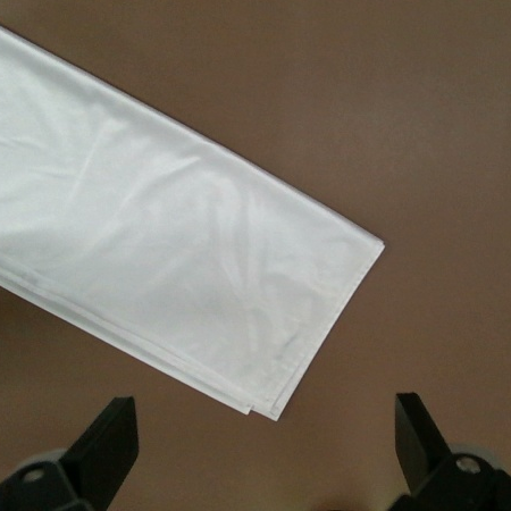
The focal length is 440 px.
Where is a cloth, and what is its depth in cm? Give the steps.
Location: (78, 198)
Edge pixels: (52, 312), (160, 113)
Size in pixels = √((160 - 52)² + (312 - 113)²) = 226 px
True size ≈ 35.8 cm
Depth = focal length · true size / size in pixels = 440 · 35.8 / 226 = 69.7 cm
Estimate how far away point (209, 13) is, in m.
0.631
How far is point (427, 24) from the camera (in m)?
0.623
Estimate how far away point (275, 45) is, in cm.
63.4
